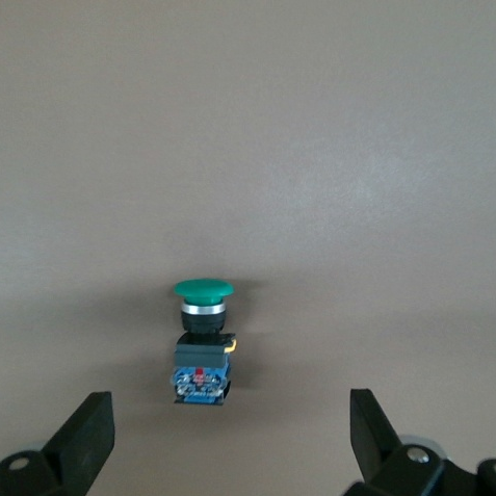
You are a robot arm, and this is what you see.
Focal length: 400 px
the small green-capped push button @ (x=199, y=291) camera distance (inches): 10
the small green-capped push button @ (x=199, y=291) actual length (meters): 0.04
